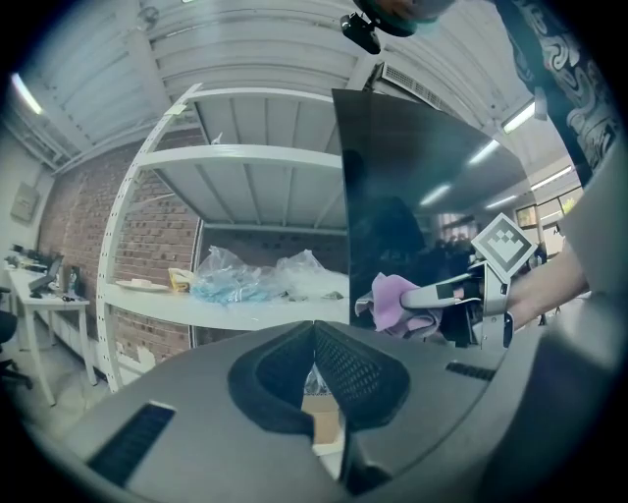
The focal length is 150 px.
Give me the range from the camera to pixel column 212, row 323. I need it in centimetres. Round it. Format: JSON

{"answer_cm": 25}

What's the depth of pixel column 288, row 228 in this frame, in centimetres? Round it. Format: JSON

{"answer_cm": 99}

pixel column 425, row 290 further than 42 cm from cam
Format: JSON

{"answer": false}

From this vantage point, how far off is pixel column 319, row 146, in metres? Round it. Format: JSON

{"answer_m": 0.83}

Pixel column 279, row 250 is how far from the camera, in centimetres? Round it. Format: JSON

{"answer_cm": 100}

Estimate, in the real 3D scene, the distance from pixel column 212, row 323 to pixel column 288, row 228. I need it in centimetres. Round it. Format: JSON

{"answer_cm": 80}

